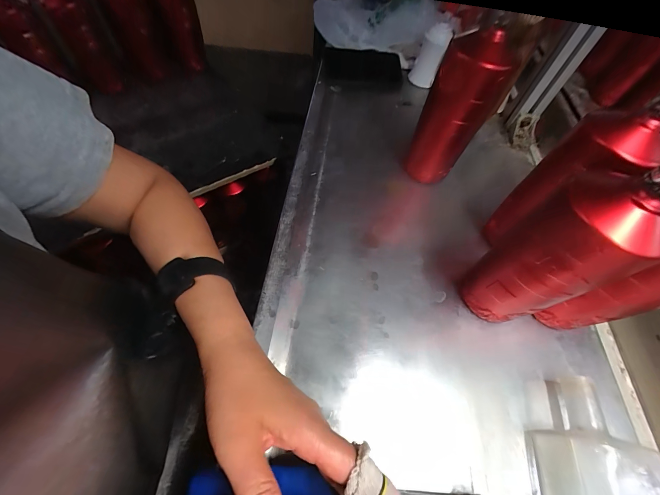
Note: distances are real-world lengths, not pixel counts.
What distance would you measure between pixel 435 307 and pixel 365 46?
68.4 cm

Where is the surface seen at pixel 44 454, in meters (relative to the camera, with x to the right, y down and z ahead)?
(-0.151, 0.110, 0.151)

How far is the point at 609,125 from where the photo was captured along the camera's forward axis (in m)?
0.277

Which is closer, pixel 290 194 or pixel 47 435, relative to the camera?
pixel 47 435

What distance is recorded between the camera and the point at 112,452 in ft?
0.586

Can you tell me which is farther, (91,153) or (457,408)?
(457,408)

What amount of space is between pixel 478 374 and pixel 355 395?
145 millimetres

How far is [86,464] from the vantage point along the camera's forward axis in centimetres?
16.5

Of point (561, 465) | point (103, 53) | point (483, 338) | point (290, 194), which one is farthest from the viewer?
point (103, 53)

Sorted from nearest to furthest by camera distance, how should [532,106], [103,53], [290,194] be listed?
1. [290,194]
2. [532,106]
3. [103,53]

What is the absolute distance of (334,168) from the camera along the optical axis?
0.459 m

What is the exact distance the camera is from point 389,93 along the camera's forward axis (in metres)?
0.644

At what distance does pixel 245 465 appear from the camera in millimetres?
163

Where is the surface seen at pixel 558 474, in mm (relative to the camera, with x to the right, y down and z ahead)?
(202, 201, 251)

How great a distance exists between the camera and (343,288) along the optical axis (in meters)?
0.350

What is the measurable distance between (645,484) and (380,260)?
302 millimetres

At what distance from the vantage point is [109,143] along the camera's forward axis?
231mm

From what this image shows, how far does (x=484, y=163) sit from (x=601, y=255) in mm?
457

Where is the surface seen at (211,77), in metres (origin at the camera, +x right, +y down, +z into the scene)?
(-0.302, -0.436, 0.728)

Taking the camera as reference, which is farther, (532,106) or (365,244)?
(532,106)

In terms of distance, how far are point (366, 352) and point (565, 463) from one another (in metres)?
0.195

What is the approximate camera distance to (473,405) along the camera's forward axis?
0.303 metres

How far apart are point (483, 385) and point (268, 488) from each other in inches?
10.24
